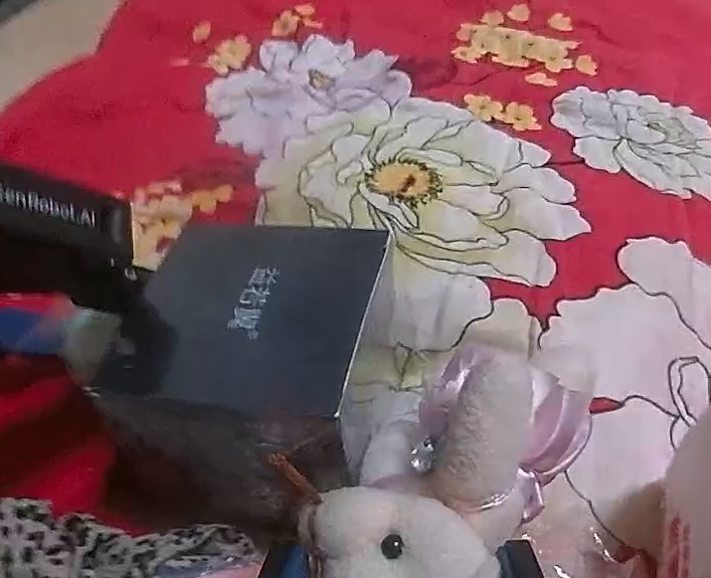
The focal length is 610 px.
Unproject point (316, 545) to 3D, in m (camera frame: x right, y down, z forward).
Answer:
(-0.009, 0.056, 0.126)

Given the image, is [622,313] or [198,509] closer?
[198,509]

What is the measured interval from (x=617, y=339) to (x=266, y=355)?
133 millimetres

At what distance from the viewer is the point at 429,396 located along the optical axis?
0.15m

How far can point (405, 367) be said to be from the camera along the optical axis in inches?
9.02

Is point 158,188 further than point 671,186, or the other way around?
point 158,188

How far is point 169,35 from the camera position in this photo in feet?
1.50

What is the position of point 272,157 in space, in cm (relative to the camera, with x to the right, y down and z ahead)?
(-4.7, -7.5, 34.0)

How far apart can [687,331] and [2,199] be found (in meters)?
0.23

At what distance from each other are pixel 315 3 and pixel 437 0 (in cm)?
9.6

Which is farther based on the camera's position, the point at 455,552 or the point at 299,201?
the point at 299,201

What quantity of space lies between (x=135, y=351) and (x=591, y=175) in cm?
23.5

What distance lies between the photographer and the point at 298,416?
0.14m

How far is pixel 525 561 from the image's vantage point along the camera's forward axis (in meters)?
0.10

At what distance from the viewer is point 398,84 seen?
37.4 centimetres

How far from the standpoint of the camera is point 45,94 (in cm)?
40.1

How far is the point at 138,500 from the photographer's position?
197 mm
